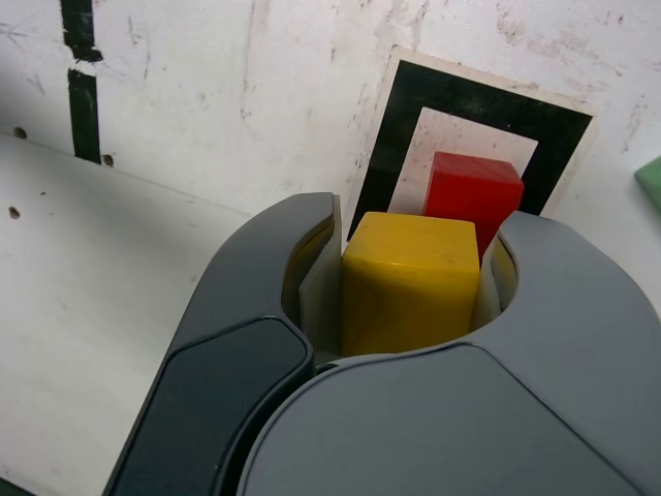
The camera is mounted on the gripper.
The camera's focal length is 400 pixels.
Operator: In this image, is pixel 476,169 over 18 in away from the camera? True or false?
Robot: false
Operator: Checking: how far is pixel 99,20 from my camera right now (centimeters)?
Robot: 22.4
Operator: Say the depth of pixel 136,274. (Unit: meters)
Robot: 0.306
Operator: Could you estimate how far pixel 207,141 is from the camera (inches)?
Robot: 9.6
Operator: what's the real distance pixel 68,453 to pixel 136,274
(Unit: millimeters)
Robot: 304
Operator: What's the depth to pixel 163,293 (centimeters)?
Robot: 31.0
